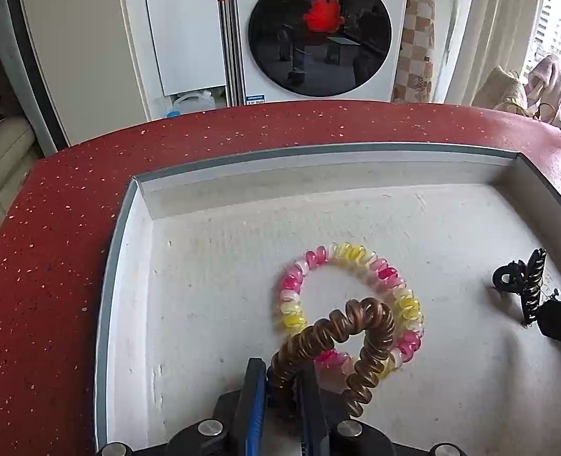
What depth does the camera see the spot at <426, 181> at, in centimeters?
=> 20.9 centimeters.
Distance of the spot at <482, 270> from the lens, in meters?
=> 0.158 meters.
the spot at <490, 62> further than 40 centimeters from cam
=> Yes.
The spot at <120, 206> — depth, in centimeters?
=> 20.9 centimeters.
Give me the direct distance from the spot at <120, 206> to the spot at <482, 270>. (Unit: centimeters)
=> 24.4 centimeters.
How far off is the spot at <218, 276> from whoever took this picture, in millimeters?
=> 159 millimeters.
